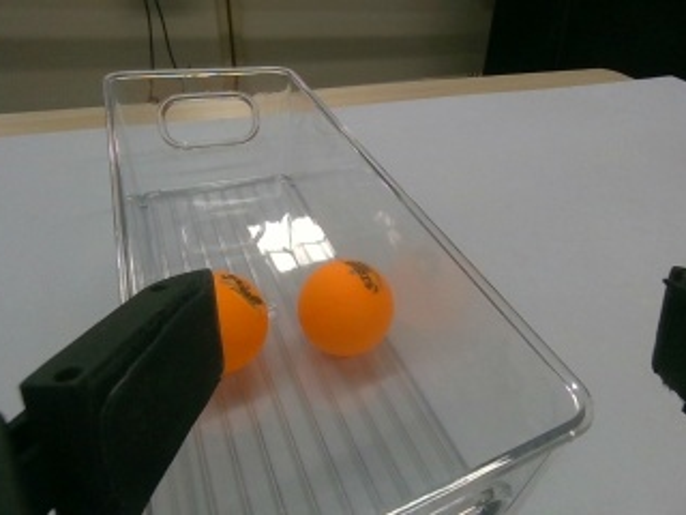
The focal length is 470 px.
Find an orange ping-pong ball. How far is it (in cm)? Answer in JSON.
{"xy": [344, 295], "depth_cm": 18.2}
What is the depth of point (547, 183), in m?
0.357
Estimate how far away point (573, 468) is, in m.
0.178
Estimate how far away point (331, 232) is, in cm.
27.6
